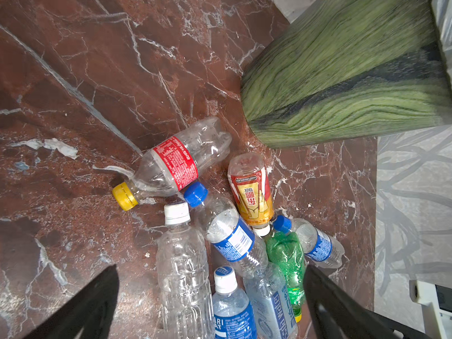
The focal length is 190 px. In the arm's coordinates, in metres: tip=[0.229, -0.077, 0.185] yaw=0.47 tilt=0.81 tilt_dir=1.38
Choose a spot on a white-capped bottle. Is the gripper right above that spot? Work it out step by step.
White-capped bottle: at (233, 310)
Where the gripper would land: (132, 230)
Offset right in the image ≈ 0.120 m
Offset up in the image ≈ -0.098 m
Image right, in the arm's axes = (cos(yaw), sin(yaw)) = (cos(0.47), sin(0.47)) = (0.892, 0.453)
Image up, in the arm's axes = (-sin(yaw), cos(yaw)) = (-0.453, 0.892)
Move = offset right · image right + offset up · image up = 0.120 · (0.892, 0.453) + (-0.098) · (-0.453, 0.892) = (0.151, -0.033) m
Goal = tip + move = (0.229, -0.077) + (0.151, -0.033) = (0.380, -0.110) m
Distance to move = √(0.151² + (-0.033)²) = 0.155 m
Lined up (within 0.02 m)? 0.155 ≥ 0.02, so no
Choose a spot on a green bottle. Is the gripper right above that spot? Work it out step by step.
Green bottle: at (284, 249)
Where the gripper would land: (132, 230)
Offset right in the image ≈ 0.230 m
Offset up in the image ≈ -0.042 m
Image right, in the arm's axes = (cos(yaw), sin(yaw)) = (cos(0.47), sin(0.47)) = (0.892, 0.453)
Image up, in the arm's axes = (-sin(yaw), cos(yaw)) = (-0.453, 0.892)
Move = offset right · image right + offset up · image up = 0.230 · (0.892, 0.453) + (-0.042) · (-0.453, 0.892) = (0.224, 0.067) m
Goal = tip + move = (0.229, -0.077) + (0.224, 0.067) = (0.453, -0.010) m
Distance to move = √(0.224² + 0.067²) = 0.234 m
Lined up (within 0.02 m)? 0.234 ≥ 0.02, so no
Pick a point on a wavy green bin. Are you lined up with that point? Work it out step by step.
Wavy green bin: at (350, 76)
Where the gripper would land: (132, 230)
Offset right in the image ≈ 0.192 m
Offset up in the image ≈ 0.165 m
Image right, in the arm's axes = (cos(yaw), sin(yaw)) = (cos(0.47), sin(0.47)) = (0.892, 0.453)
Image up, in the arm's axes = (-sin(yaw), cos(yaw)) = (-0.453, 0.892)
Move = offset right · image right + offset up · image up = 0.192 · (0.892, 0.453) + 0.165 · (-0.453, 0.892) = (0.097, 0.234) m
Goal = tip + move = (0.229, -0.077) + (0.097, 0.234) = (0.326, 0.157) m
Distance to move = √(0.097² + 0.234²) = 0.253 m
Lined up (within 0.02 m)? 0.253 ≥ 0.02, so no
